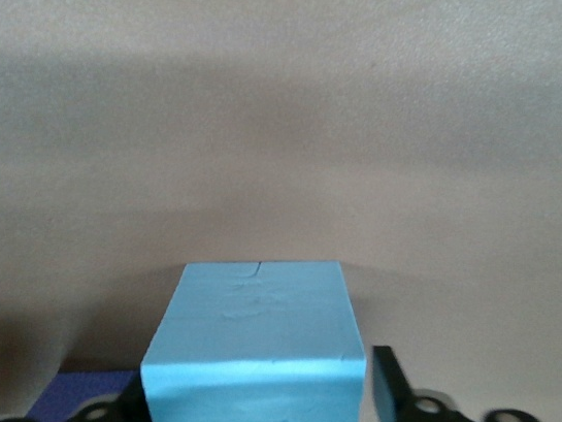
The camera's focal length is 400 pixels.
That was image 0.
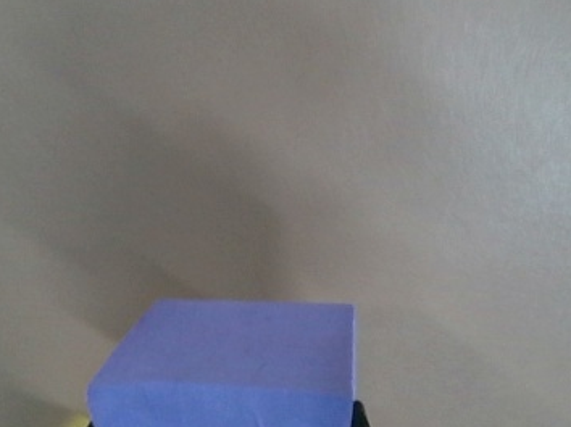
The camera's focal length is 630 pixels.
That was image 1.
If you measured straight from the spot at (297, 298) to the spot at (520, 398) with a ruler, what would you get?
9.6 cm.

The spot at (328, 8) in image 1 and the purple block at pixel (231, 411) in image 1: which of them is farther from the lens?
The spot at (328, 8) in image 1.

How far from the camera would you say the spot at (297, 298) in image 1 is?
24.6 cm.

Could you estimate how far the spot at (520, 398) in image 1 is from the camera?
24.7 cm.

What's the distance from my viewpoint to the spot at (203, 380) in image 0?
10.8 cm.

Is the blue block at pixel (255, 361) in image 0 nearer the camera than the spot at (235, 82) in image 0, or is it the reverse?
The blue block at pixel (255, 361) in image 0.

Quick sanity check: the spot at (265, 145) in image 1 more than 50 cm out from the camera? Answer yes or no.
No.

